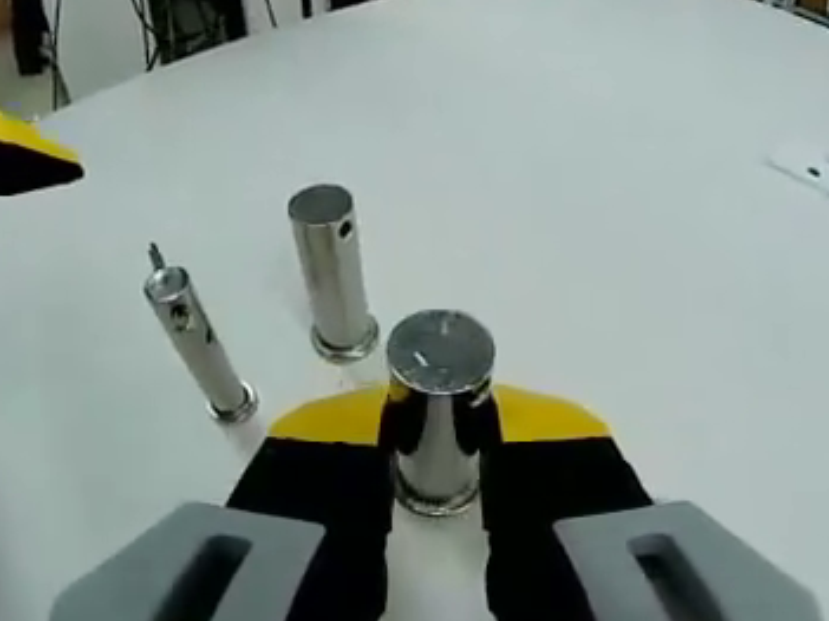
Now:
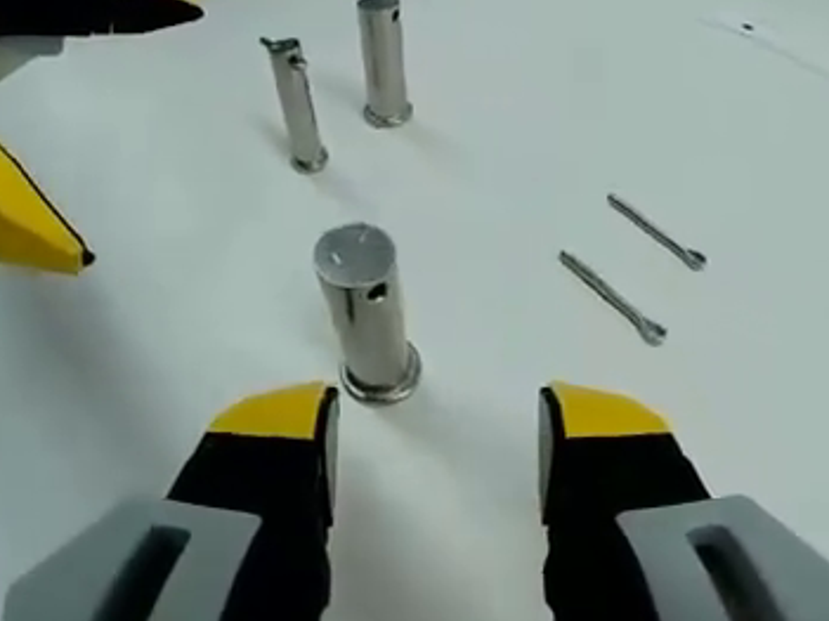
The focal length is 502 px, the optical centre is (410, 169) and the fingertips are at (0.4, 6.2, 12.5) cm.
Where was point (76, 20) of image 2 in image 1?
out of view
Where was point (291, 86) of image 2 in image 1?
[190, 338]
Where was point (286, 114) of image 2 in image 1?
[189, 364]
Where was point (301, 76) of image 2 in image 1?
[197, 328]
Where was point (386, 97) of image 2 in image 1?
[341, 320]
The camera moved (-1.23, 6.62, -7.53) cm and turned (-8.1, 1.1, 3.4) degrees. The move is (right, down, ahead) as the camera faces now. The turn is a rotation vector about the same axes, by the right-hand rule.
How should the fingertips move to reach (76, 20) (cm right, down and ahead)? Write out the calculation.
Match in image 1: out of view, so can't triangulate
Depth by eye ≈ 18.2 cm
Right of the camera ≈ -15.1 cm
Down from the camera ≈ -6.7 cm
From the fingertips = (right, down, depth) − fingertips = (-15.1, -6.7, 18.2) − (0.4, 6.2, 12.5) = (-15.5, -12.9, 5.7) cm
Between the fingers? no
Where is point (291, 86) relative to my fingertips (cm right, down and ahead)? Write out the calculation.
Match in image 1: (190, 338)
Lens distortion: too large to triangulate
Depth by eye ≈ 20.1 cm
Right of the camera ≈ -4.9 cm
Down from the camera ≈ -3.4 cm
From the fingertips = (right, down, depth) − fingertips = (-4.9, -3.4, 20.1) − (0.4, 6.2, 12.5) = (-5.3, -9.6, 7.6) cm
Between the fingers? no
